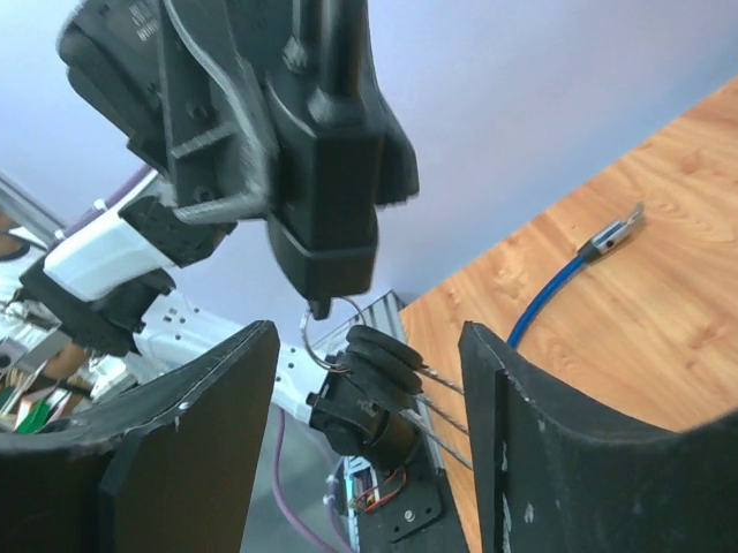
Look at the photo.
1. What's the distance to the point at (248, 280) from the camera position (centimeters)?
It's 79.3 cm away.
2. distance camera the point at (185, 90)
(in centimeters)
Depth: 17.3 cm.
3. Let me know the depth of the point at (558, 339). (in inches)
It's roughly 21.6 in from the lens.
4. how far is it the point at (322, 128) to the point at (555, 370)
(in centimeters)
Around 48.3 cm.
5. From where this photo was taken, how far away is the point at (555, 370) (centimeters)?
Roughly 52.2 cm from the viewpoint.
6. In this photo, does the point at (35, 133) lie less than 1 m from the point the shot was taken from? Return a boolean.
true
